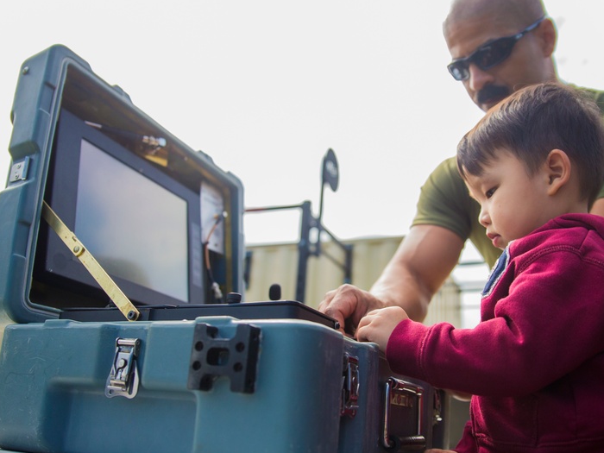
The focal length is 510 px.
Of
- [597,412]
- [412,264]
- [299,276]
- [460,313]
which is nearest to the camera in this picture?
[597,412]

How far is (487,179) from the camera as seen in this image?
103cm

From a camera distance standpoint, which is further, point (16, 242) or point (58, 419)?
point (16, 242)

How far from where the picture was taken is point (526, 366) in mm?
709

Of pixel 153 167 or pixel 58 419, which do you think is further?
pixel 153 167

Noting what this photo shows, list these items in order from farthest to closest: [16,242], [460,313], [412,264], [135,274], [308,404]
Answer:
[460,313] > [412,264] > [135,274] > [16,242] > [308,404]

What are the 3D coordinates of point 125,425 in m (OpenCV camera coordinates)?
(-0.25, 0.28, 0.74)

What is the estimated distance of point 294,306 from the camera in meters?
0.66

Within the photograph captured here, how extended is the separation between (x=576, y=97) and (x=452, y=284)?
728 centimetres

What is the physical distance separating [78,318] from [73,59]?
56 cm

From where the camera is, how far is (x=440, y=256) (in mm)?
1851

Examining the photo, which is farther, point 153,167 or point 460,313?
point 460,313

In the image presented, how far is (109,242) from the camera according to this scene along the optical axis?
4.14ft

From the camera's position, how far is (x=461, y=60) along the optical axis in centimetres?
178

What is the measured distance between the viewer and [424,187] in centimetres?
205

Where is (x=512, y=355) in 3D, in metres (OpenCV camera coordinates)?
(0.31, 0.19, 0.72)

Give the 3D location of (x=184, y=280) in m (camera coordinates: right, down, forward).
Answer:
(-0.34, 0.16, 1.52)

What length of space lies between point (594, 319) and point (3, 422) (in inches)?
36.4

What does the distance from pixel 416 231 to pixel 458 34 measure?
28.6 inches

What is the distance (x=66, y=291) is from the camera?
1141 mm

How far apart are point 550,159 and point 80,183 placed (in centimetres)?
102

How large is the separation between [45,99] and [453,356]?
2.98ft

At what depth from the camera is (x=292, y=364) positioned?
0.58 meters
